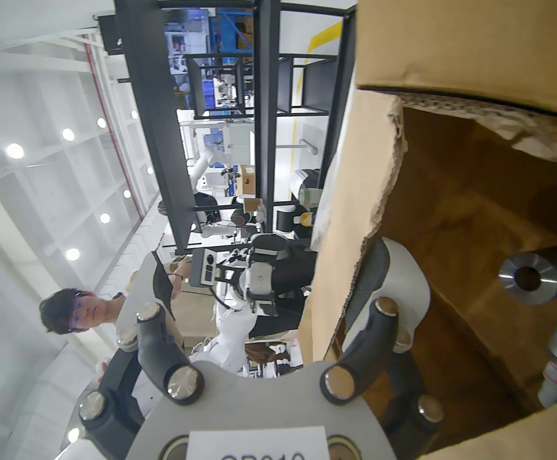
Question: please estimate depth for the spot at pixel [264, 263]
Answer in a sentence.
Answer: The distance from the camera to the spot at pixel [264, 263] is 0.362 m.

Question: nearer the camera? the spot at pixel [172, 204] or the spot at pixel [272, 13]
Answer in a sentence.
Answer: Measured from the camera, the closer of the spot at pixel [172, 204] and the spot at pixel [272, 13] is the spot at pixel [272, 13].

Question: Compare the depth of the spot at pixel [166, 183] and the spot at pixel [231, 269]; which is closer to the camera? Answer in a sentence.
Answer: Checking the spot at pixel [166, 183] against the spot at pixel [231, 269], the one with less depth is the spot at pixel [231, 269].

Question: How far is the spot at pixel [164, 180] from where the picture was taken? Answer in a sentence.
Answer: In this image, the depth of the spot at pixel [164, 180] is roughly 0.611 m.

